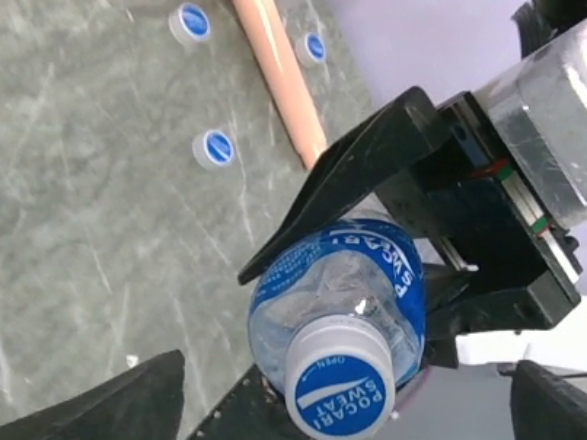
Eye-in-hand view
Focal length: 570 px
Picture this frame reflected across its horizontal center line. On which side of the white cap near column 340, row 372, left or right, does the bottle cap near column 188, row 22 land?
Left.
If we want the bottle cap near column 188, row 22 and the white cap near column 340, row 372 less likely to touch, which way should the bottle cap near column 188, row 22 be nudged sideways in the picture, left or right?
Left.
Suppose a cable pulls the white cap near column 340, row 372 and the bottle cap near column 188, row 22 toward the lens at the same speed. Does the white cap near column 340, row 372 arrive first?
Yes.
